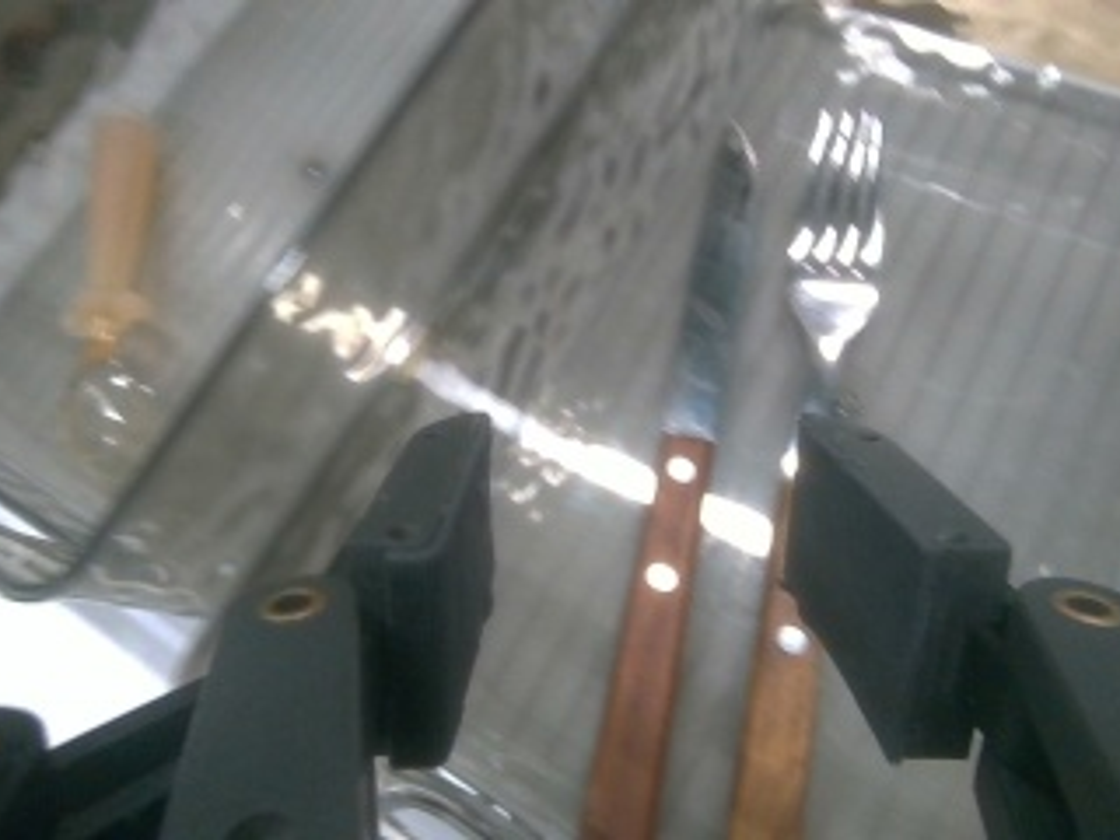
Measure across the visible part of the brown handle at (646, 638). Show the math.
Physical size ≈ 1.4 cm
Opposite edges: (623, 635), (682, 645)
Size in pixels = sqrt((682 - 623)^2 + (645 - 635)^2) = 60 px
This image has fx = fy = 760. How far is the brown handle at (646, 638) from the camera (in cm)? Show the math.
Depth = focal length * physical size / size in pixels = 760 * 1.4 / 60 = 17.7 cm
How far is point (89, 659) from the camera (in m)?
0.21
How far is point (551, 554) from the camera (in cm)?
19.9
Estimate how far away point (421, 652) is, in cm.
7.3
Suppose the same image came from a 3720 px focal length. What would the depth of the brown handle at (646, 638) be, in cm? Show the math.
Depth = focal length * physical size / size in pixels = 3720 * 1.4 / 60 = 86.8 cm
